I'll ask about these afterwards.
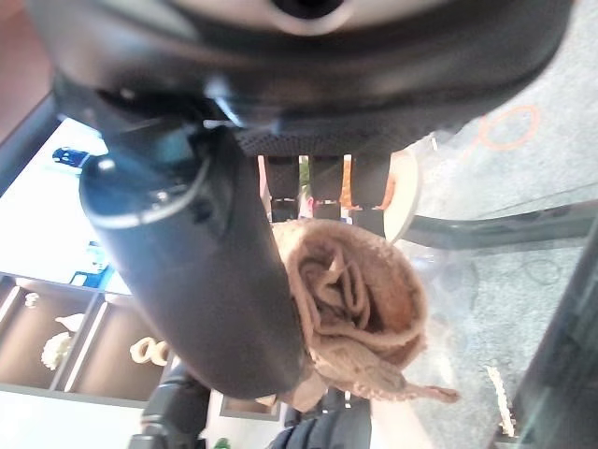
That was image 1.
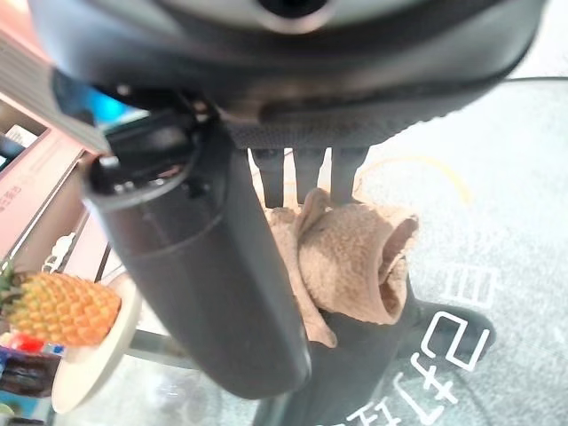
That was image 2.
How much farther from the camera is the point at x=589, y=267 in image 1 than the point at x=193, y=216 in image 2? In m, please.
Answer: 0.16 m
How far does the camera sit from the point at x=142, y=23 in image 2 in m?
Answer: 0.04 m
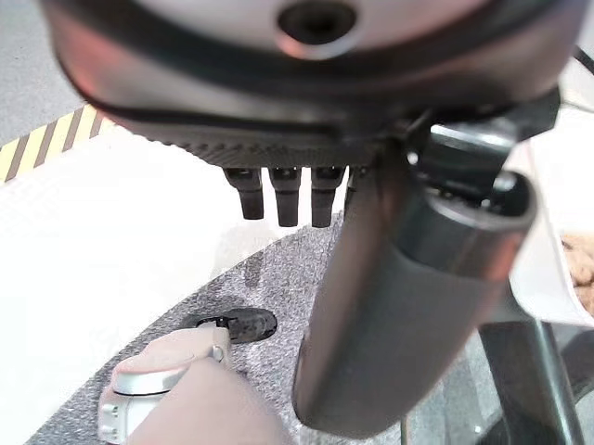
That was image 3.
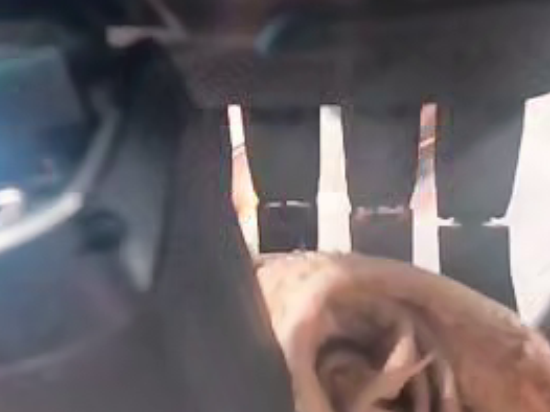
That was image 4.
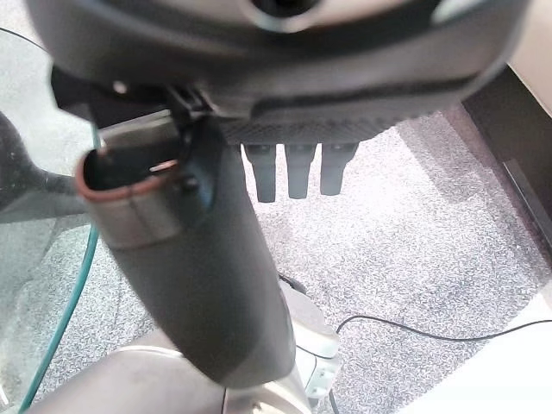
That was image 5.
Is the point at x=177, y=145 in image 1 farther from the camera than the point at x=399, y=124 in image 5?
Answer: no
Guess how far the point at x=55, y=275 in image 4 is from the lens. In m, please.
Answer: 0.05 m
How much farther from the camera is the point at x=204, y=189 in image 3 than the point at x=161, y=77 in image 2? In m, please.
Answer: 0.60 m
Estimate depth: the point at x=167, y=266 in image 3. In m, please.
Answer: 0.59 m
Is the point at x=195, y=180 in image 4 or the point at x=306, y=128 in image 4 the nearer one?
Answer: the point at x=195, y=180 in image 4
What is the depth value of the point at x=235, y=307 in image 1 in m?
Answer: 0.06 m
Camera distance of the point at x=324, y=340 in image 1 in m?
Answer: 0.08 m
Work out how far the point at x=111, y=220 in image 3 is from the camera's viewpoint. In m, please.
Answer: 0.59 m
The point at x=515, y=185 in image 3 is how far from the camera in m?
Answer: 0.05 m
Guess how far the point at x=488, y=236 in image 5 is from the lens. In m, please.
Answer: 0.61 m
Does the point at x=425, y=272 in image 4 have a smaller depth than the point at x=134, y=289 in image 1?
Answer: no
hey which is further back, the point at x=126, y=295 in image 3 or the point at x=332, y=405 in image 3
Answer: the point at x=126, y=295 in image 3
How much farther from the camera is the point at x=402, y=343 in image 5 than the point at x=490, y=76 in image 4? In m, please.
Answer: 0.51 m
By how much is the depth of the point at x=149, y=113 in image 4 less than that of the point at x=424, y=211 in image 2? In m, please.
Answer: 0.14 m
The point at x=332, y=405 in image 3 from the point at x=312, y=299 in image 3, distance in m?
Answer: 0.57 m
